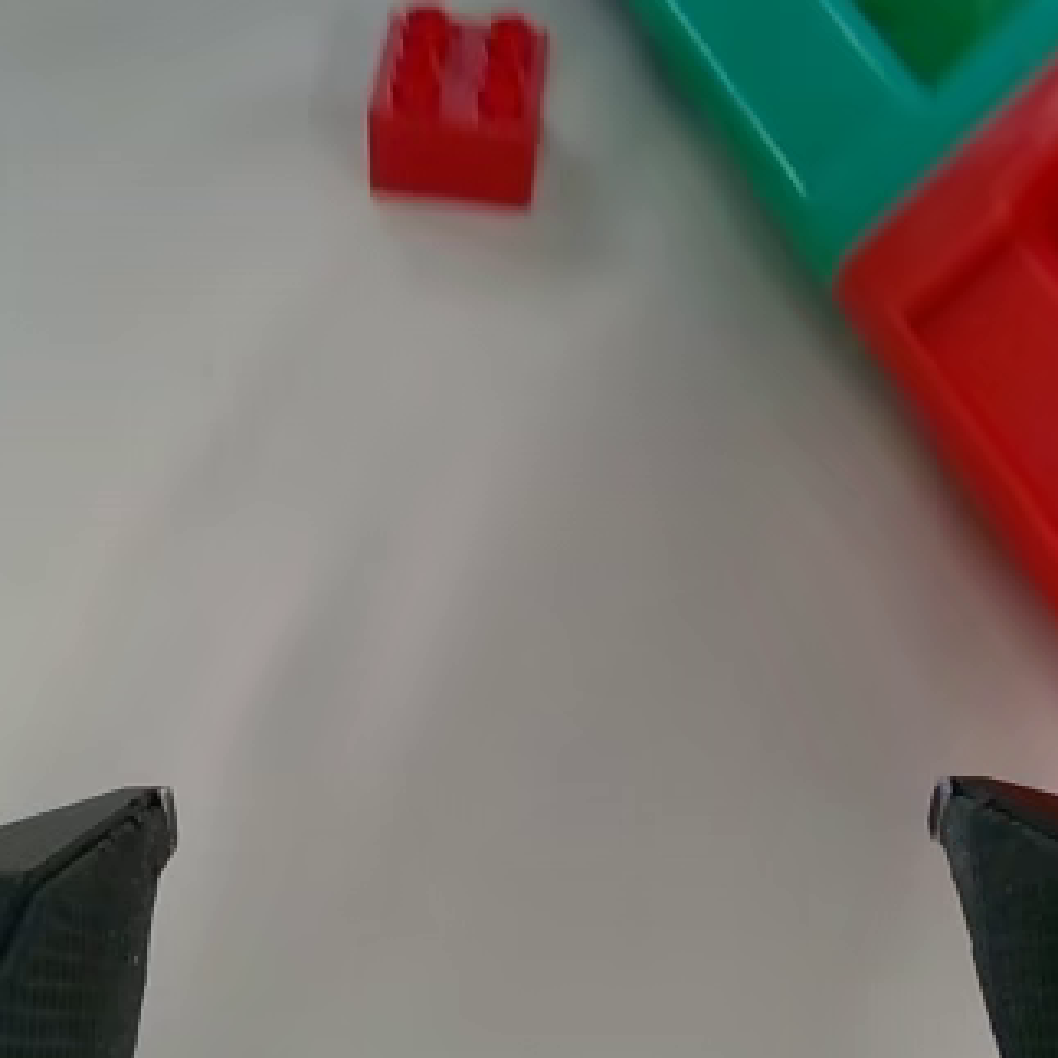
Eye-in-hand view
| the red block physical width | 1.3 inches. |
